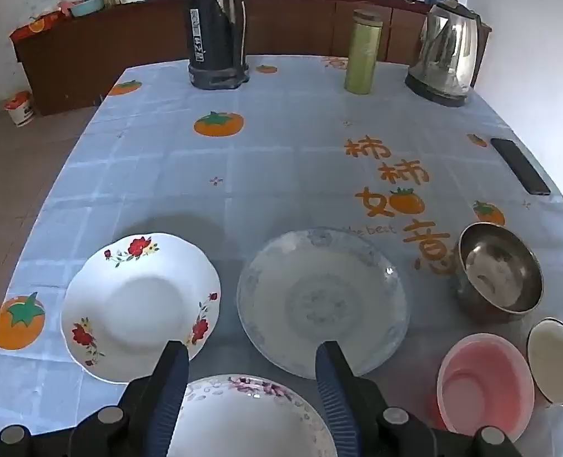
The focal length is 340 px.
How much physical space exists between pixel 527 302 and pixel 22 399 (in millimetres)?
583

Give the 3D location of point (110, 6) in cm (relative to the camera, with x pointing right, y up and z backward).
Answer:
(-119.4, 168.5, -189.5)

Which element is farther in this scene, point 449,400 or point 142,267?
point 142,267

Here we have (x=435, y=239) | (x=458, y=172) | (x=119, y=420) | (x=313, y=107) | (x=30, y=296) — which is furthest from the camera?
(x=313, y=107)

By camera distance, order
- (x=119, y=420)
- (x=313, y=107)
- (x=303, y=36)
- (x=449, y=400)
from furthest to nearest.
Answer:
(x=303, y=36) → (x=313, y=107) → (x=449, y=400) → (x=119, y=420)

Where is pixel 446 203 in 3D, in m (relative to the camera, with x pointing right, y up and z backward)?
(0.252, 0.042, -0.477)

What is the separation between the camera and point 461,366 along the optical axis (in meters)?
0.30

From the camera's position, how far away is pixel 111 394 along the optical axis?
27.8 centimetres

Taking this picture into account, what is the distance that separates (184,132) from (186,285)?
0.33 m

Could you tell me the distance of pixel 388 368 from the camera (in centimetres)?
31.2

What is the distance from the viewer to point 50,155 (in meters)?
1.93

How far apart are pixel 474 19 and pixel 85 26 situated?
7.956 ft

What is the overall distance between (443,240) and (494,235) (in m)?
0.07

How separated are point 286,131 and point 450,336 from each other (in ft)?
1.36

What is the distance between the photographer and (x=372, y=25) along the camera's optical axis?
58.1cm

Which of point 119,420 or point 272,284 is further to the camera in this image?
point 272,284

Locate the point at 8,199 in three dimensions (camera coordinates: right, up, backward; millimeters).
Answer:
(-1706, 231, -1643)

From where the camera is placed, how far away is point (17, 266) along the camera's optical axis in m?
0.37

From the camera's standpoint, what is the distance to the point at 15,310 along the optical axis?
0.33 meters

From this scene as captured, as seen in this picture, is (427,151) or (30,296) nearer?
(30,296)

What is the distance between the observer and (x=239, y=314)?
31.1cm

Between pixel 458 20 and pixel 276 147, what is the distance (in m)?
0.53

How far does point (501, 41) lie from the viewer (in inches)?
73.25
